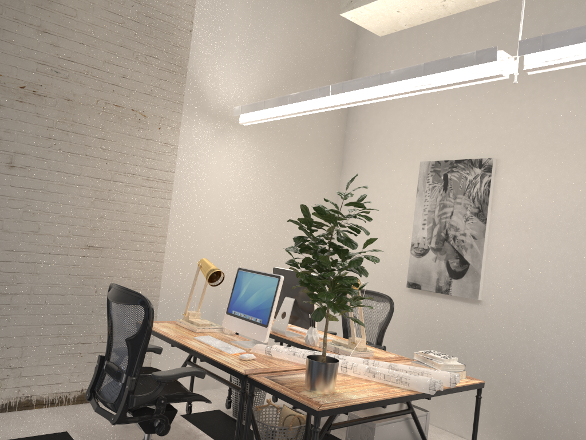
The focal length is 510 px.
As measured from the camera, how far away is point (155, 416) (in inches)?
104

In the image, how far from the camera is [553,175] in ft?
12.7

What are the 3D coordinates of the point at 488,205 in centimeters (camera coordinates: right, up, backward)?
(161, 18, -419)

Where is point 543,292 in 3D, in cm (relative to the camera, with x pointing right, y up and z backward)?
(189, -49, -383)

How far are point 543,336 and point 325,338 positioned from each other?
2191 millimetres

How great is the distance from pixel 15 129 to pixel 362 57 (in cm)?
357

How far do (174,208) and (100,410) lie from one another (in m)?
2.05

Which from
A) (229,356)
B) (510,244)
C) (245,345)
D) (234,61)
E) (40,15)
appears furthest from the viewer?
(234,61)

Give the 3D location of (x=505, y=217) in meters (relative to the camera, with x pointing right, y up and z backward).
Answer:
(1.72, 0.08, -4.12)

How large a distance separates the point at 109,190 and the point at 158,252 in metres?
0.66

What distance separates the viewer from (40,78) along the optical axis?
3638 millimetres

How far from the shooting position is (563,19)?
12.9ft

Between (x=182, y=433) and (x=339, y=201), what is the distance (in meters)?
2.95

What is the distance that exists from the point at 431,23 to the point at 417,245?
7.06 feet

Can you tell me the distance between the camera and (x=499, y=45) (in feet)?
14.2

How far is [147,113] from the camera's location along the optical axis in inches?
164

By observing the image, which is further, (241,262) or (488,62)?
(241,262)

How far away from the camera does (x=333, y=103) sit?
3.47 m

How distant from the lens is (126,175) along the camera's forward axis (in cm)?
408

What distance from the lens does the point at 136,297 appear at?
261 centimetres

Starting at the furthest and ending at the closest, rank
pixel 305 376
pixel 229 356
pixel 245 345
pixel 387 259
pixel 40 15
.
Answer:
pixel 387 259, pixel 40 15, pixel 245 345, pixel 229 356, pixel 305 376

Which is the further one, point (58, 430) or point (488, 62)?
point (58, 430)
